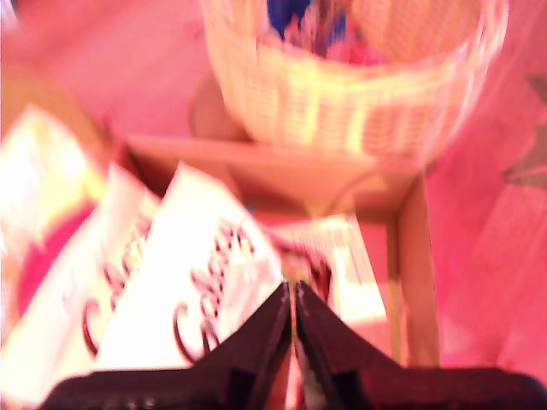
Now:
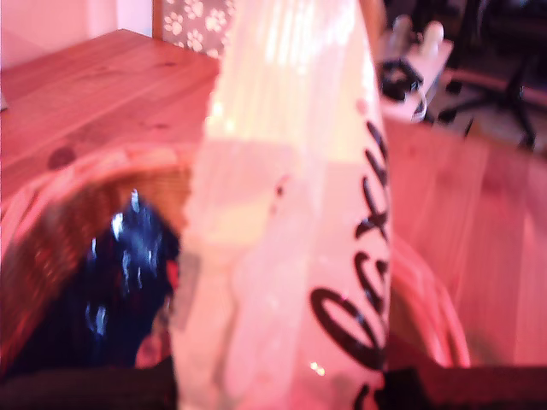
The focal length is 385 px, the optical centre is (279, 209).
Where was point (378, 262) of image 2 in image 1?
moved
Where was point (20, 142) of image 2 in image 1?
out of view
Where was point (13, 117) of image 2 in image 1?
out of view
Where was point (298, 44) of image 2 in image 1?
out of view
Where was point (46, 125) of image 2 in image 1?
out of view
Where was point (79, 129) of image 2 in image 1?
out of view
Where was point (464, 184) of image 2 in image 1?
out of view
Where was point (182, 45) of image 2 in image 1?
out of view
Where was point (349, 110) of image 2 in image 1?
out of view
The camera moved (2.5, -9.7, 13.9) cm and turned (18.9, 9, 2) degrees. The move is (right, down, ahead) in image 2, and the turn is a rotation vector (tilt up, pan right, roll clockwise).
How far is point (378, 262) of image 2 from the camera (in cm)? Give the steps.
Match in image 1: it moved, so can't triangulate
Depth by eye: about 7.3 cm
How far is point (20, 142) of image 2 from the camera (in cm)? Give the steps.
Match in image 1: out of view, so can't triangulate
Depth by eye: about 39.5 cm
